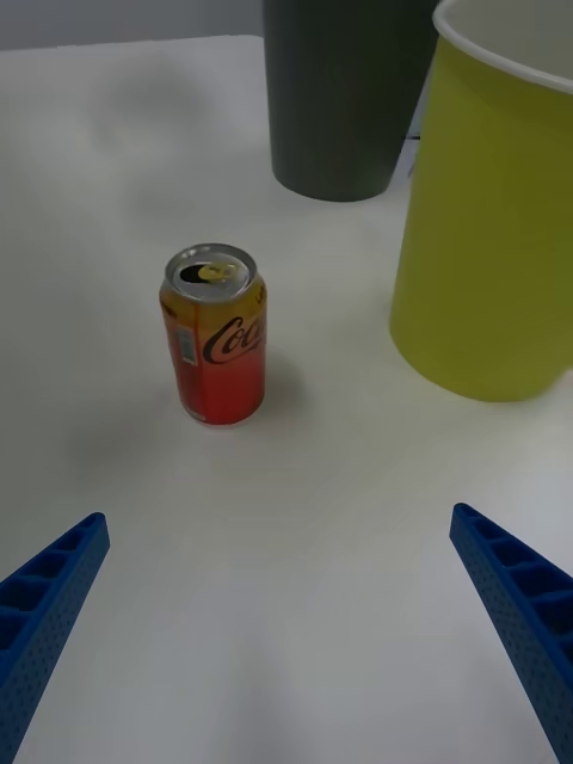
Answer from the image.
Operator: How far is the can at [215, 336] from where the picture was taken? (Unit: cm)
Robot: 27.6 centimeters
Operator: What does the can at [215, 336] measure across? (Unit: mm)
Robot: 61 millimeters
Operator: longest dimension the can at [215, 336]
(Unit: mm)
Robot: 127 millimeters
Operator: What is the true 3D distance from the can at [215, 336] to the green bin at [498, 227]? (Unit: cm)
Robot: 17.8 centimeters
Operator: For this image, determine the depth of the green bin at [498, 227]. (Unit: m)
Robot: 0.274 meters
